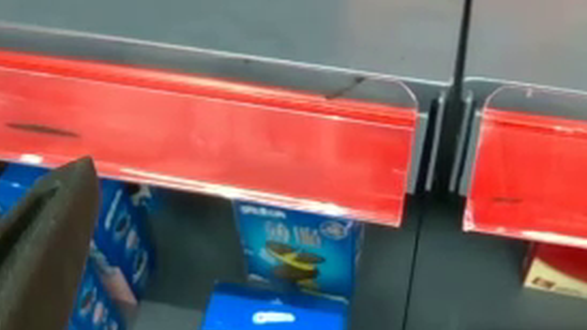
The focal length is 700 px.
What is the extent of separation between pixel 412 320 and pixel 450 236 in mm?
90

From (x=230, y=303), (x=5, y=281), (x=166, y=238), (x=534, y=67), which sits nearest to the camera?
(x=5, y=281)

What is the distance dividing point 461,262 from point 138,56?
18.12 inches

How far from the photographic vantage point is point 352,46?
0.228m

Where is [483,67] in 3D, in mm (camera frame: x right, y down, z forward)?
(60, -30, 219)

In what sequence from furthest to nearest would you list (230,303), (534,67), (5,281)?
(230,303) → (534,67) → (5,281)

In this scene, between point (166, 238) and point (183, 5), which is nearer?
point (183, 5)

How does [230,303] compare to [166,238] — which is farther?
[166,238]

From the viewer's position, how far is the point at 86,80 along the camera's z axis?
0.780ft

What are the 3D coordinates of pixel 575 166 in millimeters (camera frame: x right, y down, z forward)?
(86, 0, 209)

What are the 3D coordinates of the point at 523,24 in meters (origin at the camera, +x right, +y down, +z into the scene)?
(0.076, -0.046, 0.229)

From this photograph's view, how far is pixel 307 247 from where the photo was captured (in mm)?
553

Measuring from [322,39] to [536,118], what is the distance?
7.3 cm

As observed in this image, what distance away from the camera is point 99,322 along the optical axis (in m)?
0.551

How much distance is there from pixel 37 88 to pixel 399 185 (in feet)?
0.419

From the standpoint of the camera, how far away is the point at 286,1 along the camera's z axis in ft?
0.800

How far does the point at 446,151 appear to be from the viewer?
22.8 centimetres

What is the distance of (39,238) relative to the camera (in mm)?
99

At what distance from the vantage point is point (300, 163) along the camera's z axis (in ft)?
0.777

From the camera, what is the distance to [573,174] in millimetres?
211

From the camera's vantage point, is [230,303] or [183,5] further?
[230,303]

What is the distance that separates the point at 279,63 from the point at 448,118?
0.057 m

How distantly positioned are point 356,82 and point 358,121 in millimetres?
12
